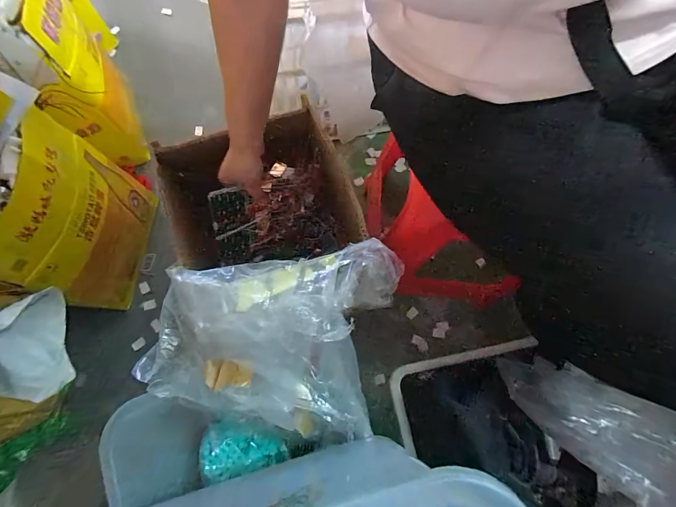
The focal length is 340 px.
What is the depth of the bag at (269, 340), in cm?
49.8
